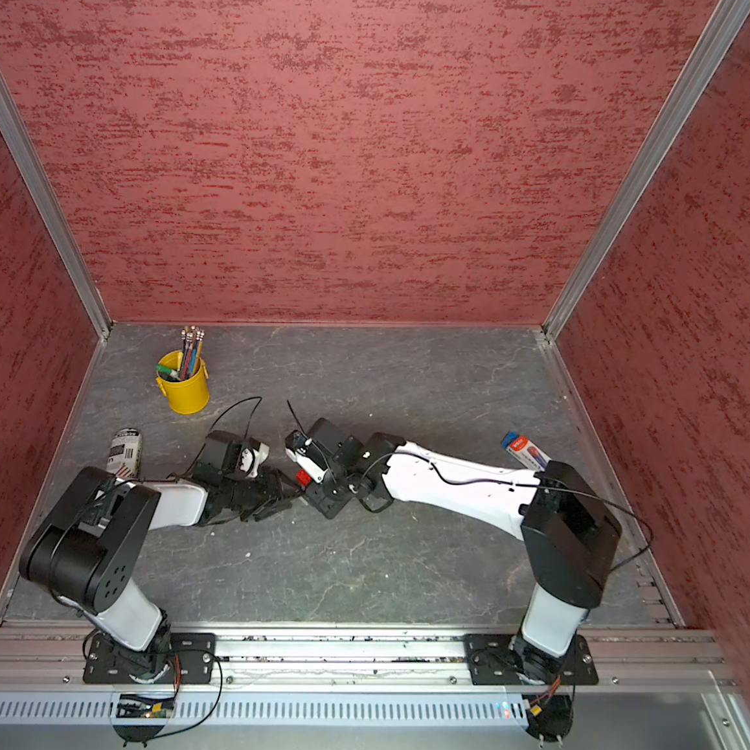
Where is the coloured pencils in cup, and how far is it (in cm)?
(192, 338), 97.0 cm
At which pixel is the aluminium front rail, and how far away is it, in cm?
(321, 657), 76.8 cm
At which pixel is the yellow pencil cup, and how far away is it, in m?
(185, 395), 1.010 m
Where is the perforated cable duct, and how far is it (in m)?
(191, 710), 0.717 m
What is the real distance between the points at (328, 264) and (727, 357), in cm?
75.5
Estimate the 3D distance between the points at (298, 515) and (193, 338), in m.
0.42
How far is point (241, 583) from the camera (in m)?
0.83
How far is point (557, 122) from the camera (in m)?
0.87
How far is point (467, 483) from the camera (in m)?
0.53
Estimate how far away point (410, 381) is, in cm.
113.1
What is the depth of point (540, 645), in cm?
63.0
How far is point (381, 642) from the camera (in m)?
0.78
